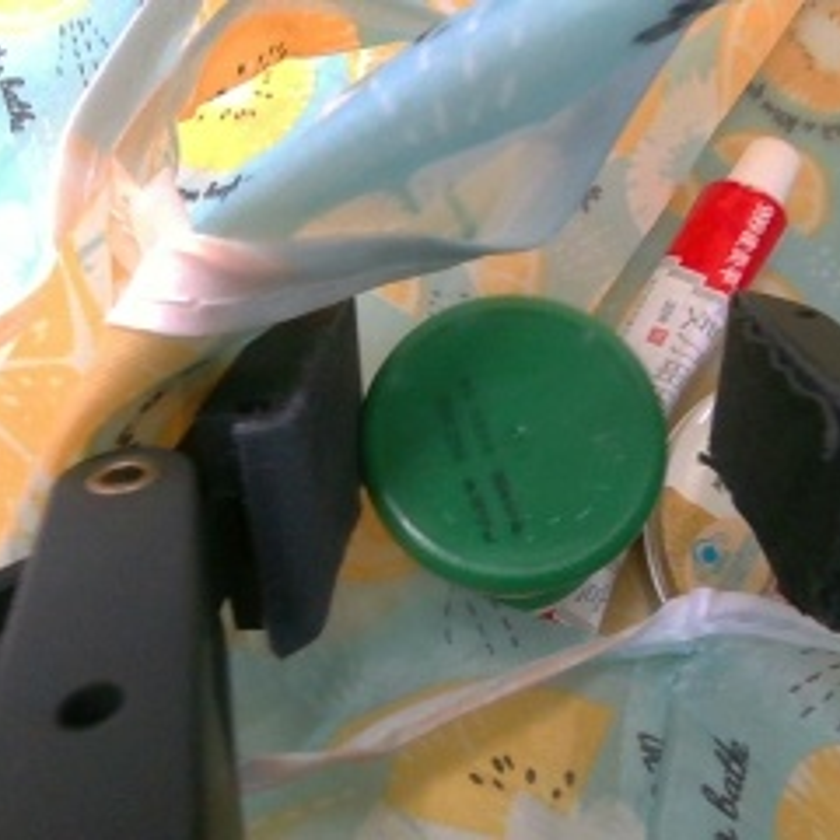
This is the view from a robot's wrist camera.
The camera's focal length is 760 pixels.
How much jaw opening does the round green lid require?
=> roughly 38mm
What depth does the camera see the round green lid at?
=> roughly 94mm
